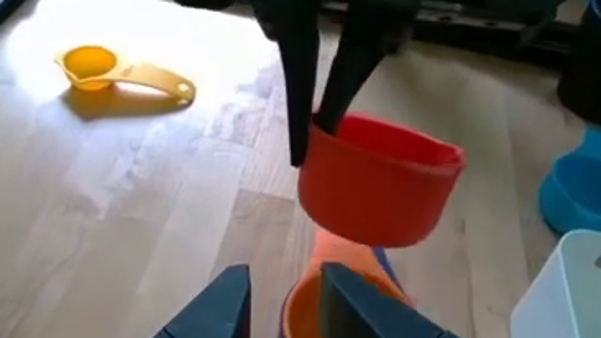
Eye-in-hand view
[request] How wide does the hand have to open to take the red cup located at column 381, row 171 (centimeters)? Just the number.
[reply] 6.6
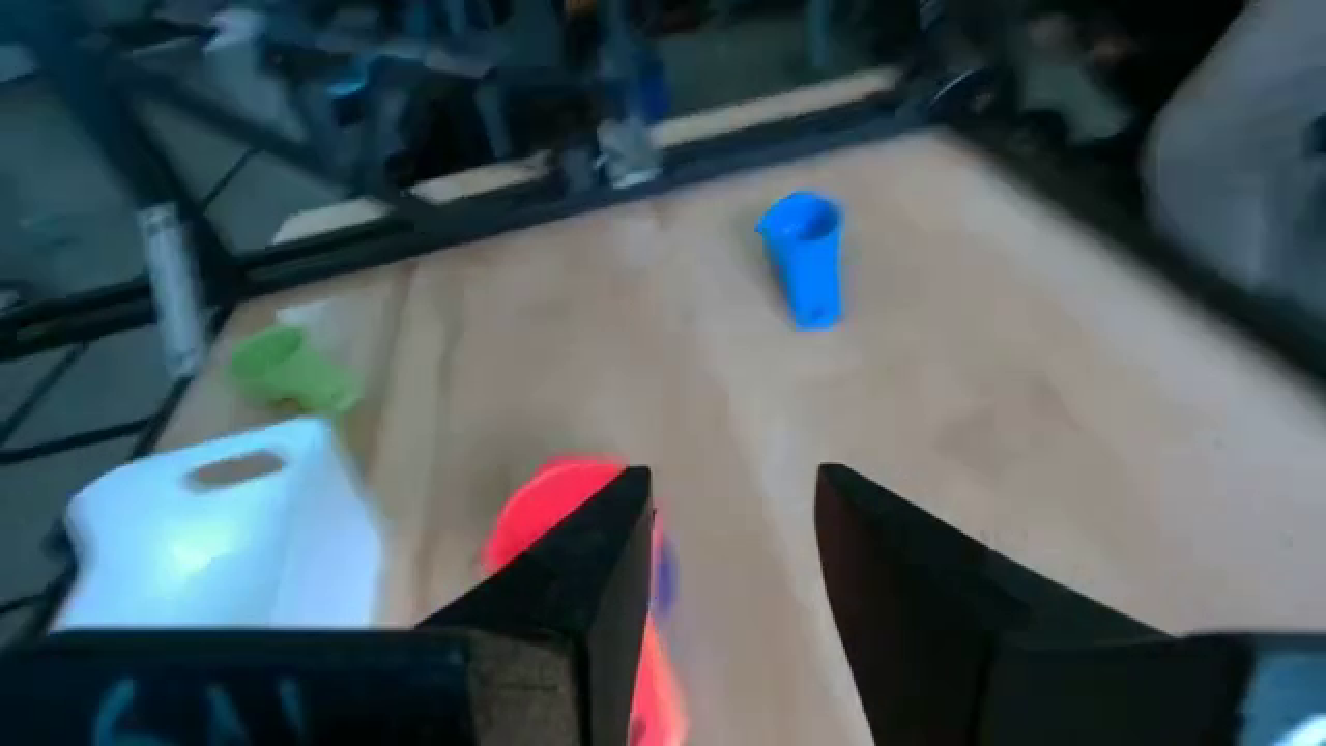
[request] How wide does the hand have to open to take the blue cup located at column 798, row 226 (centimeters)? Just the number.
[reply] 5.0
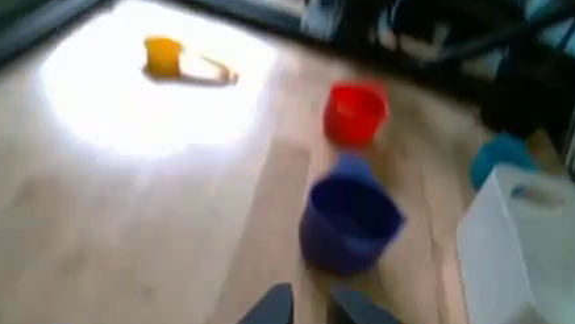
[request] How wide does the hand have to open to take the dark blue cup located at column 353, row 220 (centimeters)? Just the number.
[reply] 8.1
